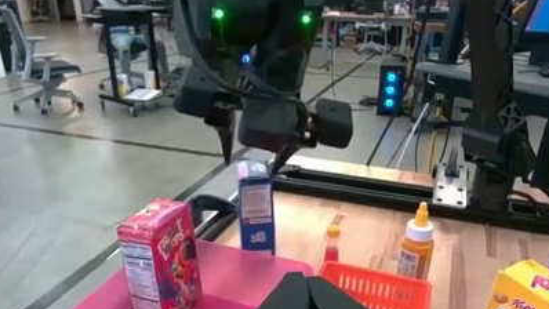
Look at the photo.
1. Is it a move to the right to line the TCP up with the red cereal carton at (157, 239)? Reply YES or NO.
NO
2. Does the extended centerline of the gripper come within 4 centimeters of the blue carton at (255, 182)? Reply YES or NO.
NO
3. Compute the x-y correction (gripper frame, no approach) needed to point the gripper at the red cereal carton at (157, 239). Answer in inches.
The gripper should go 4.4 inches left and 4.2 inches down.
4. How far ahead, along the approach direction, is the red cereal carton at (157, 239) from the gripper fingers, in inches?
Around 11.4 inches to go.
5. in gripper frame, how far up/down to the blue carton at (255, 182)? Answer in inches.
In the tool frame, the vertical correction needed to align with the blue carton at (255, 182) is 3.4 inches down.
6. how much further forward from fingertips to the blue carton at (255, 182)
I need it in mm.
Approximately 409 millimeters.
